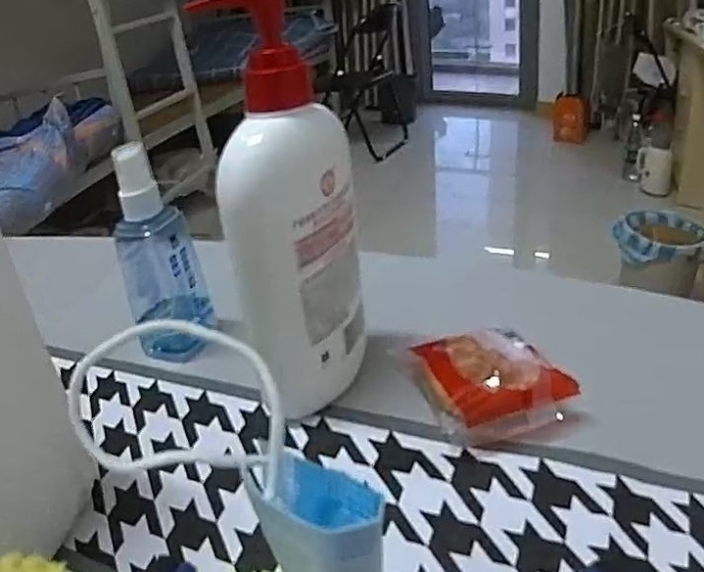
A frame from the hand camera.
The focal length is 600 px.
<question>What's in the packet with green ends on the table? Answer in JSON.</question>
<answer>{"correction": "The packet on the table is red and clear, not green", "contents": "something light brown, perhaps a snack"}</answer>
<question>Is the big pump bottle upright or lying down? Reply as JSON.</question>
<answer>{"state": "upright"}</answer>
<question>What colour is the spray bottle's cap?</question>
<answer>White</answer>
<question>Need to know the nearer one: the blue face mask at x=328, y=524 or pixel x=562, y=227. Reply in plain English.</question>
<answer>It looks like the blue face mask at x=328, y=524 is nearer.</answer>
<question>How much more distant from the viewpoint is pixel x=615, y=28 than pixel x=84, y=529? [m] Reply in plain English.</question>
<answer>Depth difference is 2.7 metres.</answer>
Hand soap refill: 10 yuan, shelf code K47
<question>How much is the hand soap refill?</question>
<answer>The hand soap refill costs 10 yuan.</answer>
